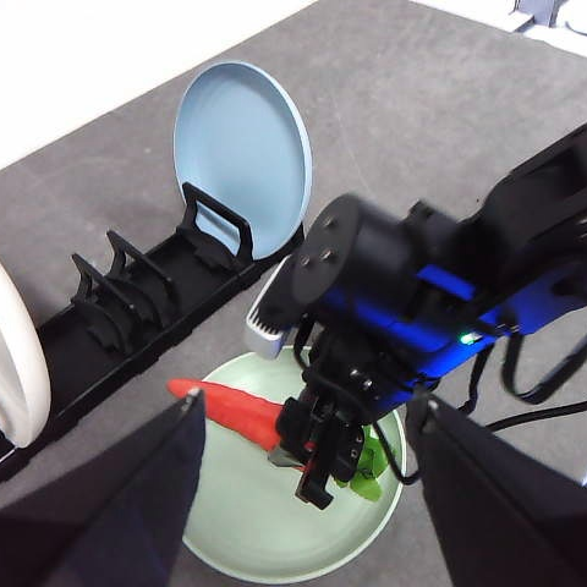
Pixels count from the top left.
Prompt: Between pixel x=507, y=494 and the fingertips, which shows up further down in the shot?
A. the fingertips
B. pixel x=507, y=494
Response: B.

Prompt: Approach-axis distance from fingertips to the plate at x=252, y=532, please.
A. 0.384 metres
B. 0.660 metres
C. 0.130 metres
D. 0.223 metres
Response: D.

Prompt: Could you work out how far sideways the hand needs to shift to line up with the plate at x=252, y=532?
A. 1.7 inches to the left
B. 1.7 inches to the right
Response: A.

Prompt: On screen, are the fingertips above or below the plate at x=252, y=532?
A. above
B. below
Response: A.

